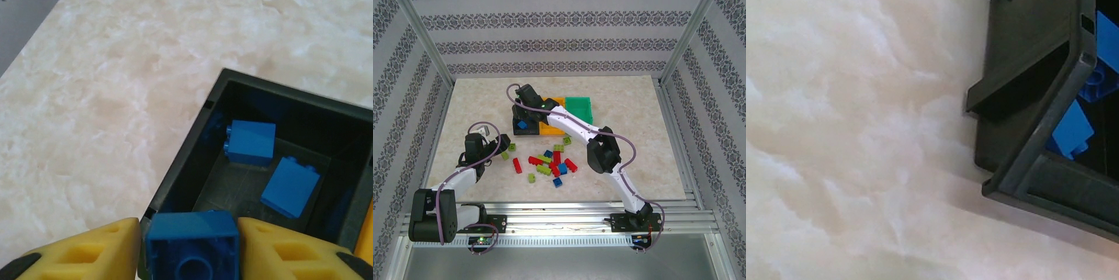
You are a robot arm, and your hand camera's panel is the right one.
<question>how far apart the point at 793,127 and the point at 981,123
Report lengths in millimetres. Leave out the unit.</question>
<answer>93</answer>
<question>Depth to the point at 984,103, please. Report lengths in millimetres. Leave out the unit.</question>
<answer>212</answer>
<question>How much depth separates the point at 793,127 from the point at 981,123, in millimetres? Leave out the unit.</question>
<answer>49</answer>
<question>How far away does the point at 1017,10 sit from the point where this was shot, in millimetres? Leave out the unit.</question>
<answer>236</answer>
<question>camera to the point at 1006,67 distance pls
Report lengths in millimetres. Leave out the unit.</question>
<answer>201</answer>
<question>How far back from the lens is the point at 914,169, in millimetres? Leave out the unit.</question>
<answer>194</answer>
